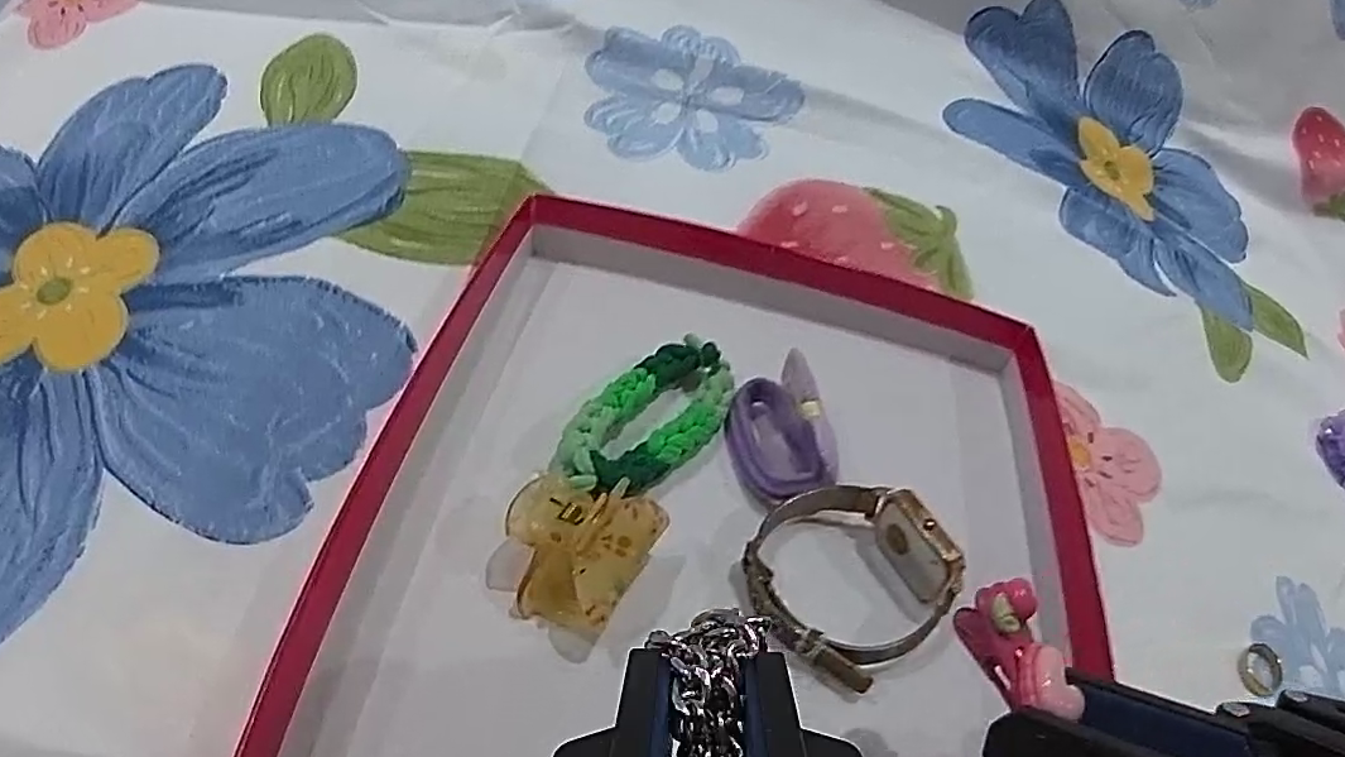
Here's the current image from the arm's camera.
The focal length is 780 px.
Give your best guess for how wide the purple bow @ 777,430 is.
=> 0.033 metres
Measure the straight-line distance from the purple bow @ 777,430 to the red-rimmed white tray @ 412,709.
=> 0.143 metres
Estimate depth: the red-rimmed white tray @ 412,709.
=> 0.177 metres
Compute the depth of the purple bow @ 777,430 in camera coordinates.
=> 0.254 metres
